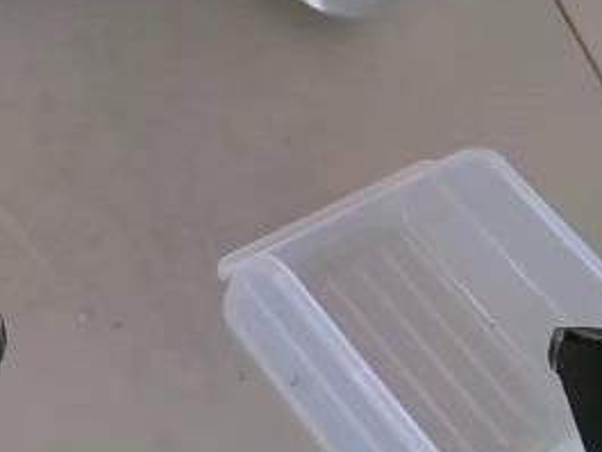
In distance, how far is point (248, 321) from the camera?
0.297 m

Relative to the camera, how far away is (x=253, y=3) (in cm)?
38.8

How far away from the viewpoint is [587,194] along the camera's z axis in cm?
40.0

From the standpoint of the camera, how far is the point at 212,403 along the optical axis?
28.8 centimetres

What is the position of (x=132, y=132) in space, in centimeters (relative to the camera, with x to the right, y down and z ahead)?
(-6.2, -3.4, 32.9)

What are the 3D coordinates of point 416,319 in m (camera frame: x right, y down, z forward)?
(0.042, 0.035, 0.338)

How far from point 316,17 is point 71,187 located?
146 millimetres

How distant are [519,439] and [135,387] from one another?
13.8 centimetres

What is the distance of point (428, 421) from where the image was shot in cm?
31.5

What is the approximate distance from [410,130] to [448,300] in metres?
0.077

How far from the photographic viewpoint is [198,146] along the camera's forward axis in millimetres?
338

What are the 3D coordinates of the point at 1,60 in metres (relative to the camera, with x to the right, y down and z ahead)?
(-0.110, -0.061, 0.323)

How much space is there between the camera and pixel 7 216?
0.293 metres

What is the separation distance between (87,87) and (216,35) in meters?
0.065

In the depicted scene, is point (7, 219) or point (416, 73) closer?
point (7, 219)

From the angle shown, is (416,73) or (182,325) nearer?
(182,325)

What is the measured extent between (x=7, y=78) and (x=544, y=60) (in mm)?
252

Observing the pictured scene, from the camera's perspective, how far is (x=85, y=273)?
29.4 cm

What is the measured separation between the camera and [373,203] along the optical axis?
329 millimetres

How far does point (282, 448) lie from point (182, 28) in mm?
175
